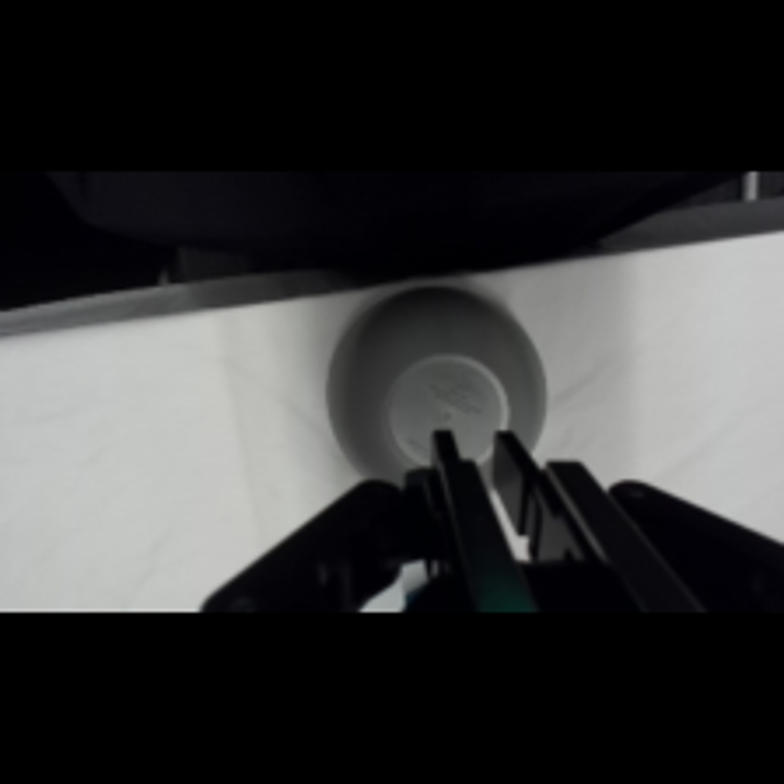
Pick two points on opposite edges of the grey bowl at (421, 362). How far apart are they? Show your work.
Actual span ≈ 15.2 cm
Opposite edges: (331, 400), (537, 359)
Span in pixels = √((537 − 331)² + (400 − 359)²) = 210 px
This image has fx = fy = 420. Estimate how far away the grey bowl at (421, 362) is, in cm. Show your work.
Depth = focal length × actual span / span in pixels = 420 × 15.2 / 210 = 30.4 cm
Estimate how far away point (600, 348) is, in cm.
33.6
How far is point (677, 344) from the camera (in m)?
0.337
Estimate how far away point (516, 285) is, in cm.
32.5
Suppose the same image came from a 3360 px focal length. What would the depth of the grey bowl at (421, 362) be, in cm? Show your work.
Depth = focal length × actual span / span in pixels = 3360 × 15.2 / 210 = 243.2 cm
